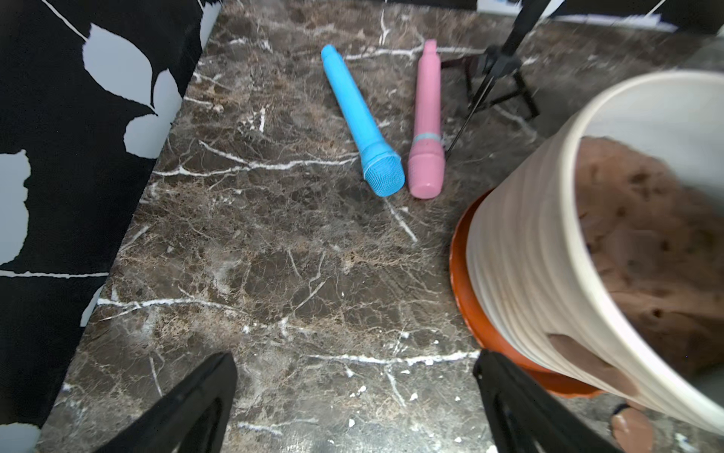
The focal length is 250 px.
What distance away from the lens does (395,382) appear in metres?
0.270

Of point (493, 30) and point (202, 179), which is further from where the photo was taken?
point (493, 30)

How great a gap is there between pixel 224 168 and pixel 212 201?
0.152ft

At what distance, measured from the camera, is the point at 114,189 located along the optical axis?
13.22 inches

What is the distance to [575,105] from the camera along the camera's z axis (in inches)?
14.47

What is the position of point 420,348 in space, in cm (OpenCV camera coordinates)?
(7.2, 13.2, 27.9)

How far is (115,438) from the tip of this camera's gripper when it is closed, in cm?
6.7

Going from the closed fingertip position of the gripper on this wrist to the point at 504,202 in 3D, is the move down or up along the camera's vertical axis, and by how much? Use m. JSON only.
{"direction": "up", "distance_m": 0.064}

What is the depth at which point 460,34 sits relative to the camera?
16.22 inches

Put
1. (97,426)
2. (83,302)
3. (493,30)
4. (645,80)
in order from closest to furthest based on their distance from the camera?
1. (645,80)
2. (97,426)
3. (83,302)
4. (493,30)

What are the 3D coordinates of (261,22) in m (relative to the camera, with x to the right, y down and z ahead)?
(-0.160, -0.312, 0.429)

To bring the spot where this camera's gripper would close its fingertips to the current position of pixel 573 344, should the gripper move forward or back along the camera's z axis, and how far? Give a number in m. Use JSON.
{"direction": "forward", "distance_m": 0.063}

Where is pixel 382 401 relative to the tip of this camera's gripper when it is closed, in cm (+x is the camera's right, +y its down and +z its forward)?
(2.8, 12.7, 17.0)

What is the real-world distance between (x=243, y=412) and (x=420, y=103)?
39.7 centimetres

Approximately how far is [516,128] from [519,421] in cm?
37.8

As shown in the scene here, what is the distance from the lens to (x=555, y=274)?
15.0 centimetres

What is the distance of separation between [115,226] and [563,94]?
659 mm

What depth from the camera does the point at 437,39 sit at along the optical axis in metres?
0.409

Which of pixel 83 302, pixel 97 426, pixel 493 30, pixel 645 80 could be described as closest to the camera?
pixel 645 80

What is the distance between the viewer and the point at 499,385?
0.086m

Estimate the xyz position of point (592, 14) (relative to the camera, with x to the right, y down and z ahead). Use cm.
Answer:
(40.5, -32.6, 43.1)

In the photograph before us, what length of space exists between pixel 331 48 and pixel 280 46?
0.098 m

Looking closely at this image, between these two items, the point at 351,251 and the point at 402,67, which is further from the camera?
the point at 402,67

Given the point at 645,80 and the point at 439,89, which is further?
the point at 439,89

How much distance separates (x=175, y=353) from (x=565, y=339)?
36.3cm

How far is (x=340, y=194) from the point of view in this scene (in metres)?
0.335

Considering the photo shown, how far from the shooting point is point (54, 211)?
27.8 cm
